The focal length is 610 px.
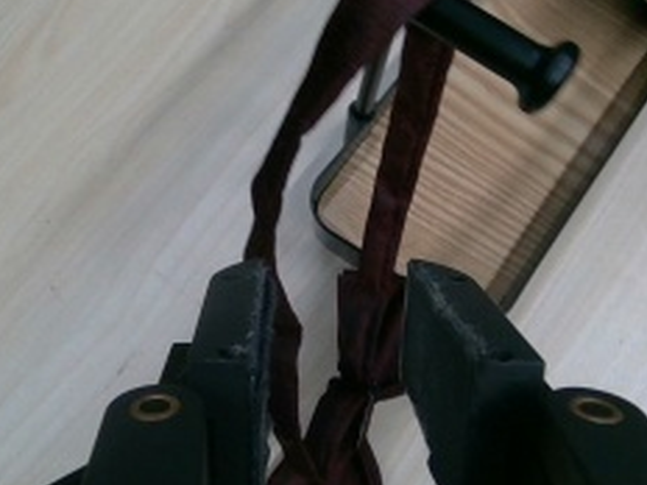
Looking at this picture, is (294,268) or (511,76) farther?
(294,268)

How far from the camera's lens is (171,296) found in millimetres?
284

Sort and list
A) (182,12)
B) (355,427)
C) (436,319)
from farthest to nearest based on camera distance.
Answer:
(182,12), (355,427), (436,319)

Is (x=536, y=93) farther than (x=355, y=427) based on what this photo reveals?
No

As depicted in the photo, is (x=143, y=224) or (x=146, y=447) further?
(x=143, y=224)

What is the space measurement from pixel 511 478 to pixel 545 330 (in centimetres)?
22.0

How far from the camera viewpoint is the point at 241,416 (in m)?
0.08

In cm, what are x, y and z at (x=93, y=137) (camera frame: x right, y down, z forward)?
(-11.8, -5.3, 30.6)

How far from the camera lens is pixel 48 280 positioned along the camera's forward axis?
0.28 meters

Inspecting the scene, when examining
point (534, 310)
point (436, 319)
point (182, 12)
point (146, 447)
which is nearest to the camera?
point (146, 447)

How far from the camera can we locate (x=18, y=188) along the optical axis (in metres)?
0.30

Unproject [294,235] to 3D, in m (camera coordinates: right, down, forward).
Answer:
(-0.015, -0.003, 0.293)

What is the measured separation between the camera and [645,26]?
317 millimetres

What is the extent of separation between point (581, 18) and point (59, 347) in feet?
1.00

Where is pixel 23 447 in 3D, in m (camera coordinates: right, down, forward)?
(-0.138, 0.094, 0.265)

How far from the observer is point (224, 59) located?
0.32m

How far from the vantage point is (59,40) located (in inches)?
12.61

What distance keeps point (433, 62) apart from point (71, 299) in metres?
0.20

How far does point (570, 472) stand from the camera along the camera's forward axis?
2.49 inches

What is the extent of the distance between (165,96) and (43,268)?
0.11 metres

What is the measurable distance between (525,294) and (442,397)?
216 mm

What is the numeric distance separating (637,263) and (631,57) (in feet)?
0.34

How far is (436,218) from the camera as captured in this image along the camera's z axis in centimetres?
28.8
